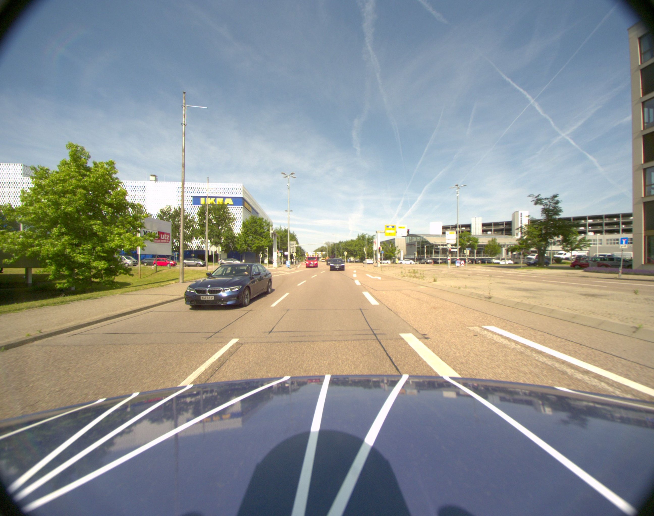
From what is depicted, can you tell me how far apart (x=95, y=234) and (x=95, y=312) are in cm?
1086

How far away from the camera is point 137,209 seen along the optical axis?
14.3 meters

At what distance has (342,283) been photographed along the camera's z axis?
15263mm

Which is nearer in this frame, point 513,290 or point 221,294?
point 221,294

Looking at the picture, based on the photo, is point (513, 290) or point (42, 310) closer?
point (42, 310)

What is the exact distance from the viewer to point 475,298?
27.2 feet

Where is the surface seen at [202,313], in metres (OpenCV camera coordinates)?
(-3.98, 1.66, 7.28)

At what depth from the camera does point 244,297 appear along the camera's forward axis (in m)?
7.34

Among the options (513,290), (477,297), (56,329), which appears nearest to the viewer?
(56,329)

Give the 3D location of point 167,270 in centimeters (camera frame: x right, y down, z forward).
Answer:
(-1988, 118, 2838)

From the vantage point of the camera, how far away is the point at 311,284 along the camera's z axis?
49.1ft

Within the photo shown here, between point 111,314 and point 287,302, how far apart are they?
17.4ft

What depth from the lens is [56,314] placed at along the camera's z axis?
21.7 feet

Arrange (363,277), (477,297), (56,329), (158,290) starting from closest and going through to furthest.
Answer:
(56,329)
(477,297)
(158,290)
(363,277)

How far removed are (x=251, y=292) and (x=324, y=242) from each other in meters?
53.5

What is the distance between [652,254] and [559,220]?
44.6 feet

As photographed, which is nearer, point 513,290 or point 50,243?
point 513,290

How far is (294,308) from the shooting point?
25.3 feet

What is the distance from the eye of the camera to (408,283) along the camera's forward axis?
14499mm

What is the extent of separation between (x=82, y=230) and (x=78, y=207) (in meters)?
2.17

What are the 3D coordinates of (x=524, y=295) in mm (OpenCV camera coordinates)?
(7049, 1271, 8263)

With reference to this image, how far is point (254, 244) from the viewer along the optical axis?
70.7 m

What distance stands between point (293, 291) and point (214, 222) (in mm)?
68636
